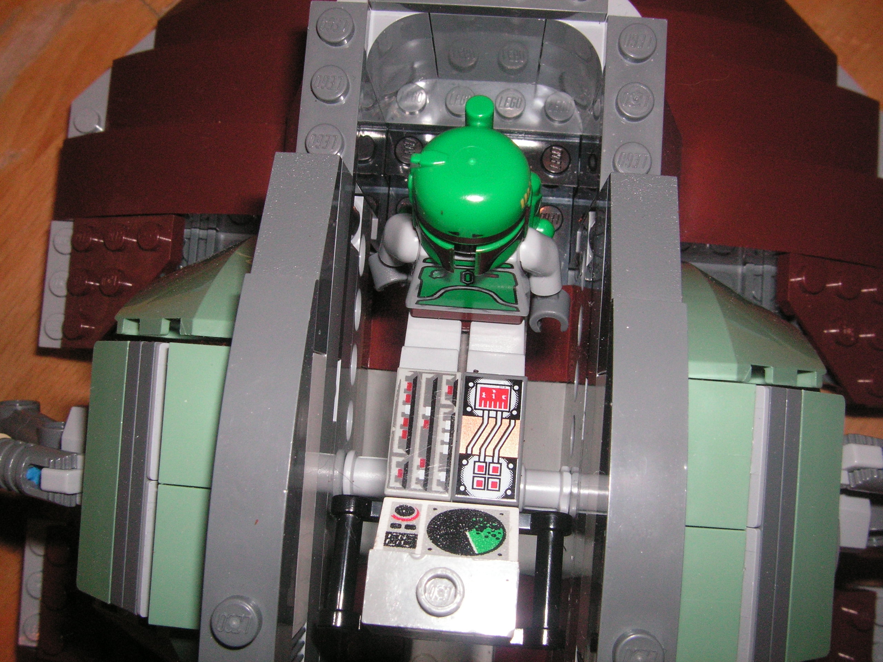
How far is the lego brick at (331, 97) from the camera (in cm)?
13.0
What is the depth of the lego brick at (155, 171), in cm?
17.0
